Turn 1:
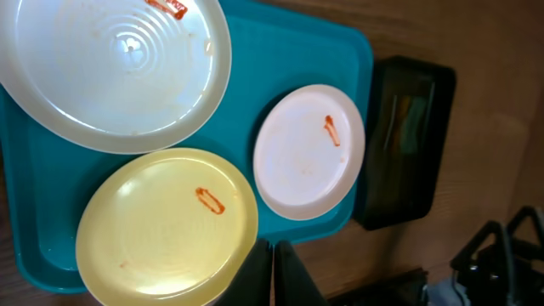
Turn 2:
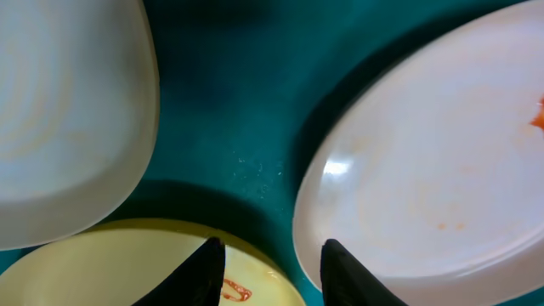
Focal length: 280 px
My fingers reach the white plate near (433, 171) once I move 0.09 metres right, 0.00 metres up and 0.06 metres forward.
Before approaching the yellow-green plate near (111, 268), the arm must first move 0.09 metres left and 0.06 metres down.
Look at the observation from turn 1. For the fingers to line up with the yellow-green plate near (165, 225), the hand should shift 0.12 metres left.
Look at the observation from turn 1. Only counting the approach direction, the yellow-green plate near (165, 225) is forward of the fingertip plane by 0.17 metres.
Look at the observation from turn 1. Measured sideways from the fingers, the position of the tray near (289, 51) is 0.02 metres right.
